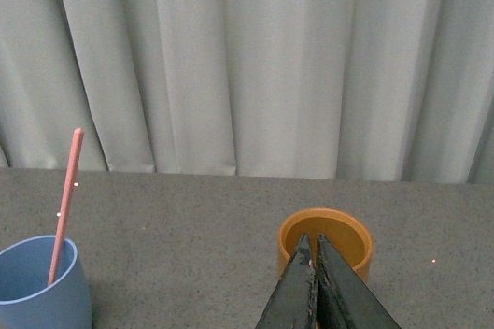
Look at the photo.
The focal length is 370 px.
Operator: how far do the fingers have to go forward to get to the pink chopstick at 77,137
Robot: 149 millimeters
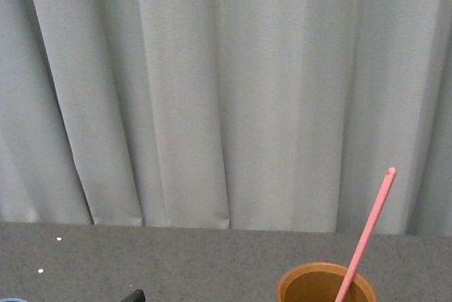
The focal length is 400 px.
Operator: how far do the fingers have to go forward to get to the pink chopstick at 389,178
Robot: 215 millimeters
